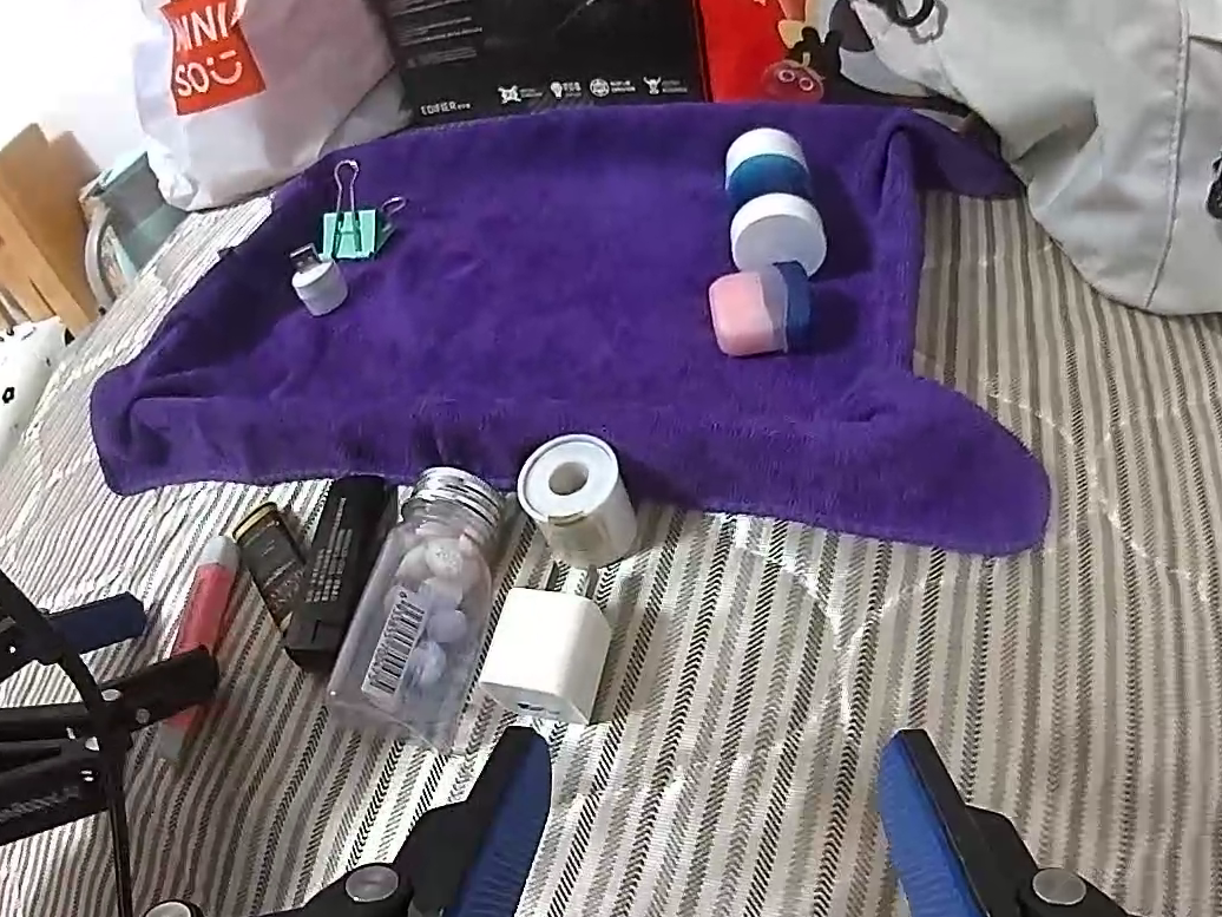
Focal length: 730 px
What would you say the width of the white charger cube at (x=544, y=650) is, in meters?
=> Something like 0.031m.
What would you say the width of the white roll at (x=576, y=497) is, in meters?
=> Something like 0.027m.
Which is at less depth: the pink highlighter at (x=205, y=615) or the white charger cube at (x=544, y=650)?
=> The white charger cube, by the look of it.
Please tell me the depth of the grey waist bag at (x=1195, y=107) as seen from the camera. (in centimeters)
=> Somewhere near 17.3cm.
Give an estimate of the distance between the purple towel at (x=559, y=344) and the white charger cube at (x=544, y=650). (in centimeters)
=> That's roughly 13.7cm.
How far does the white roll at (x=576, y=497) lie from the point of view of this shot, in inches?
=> It's 7.8in away.
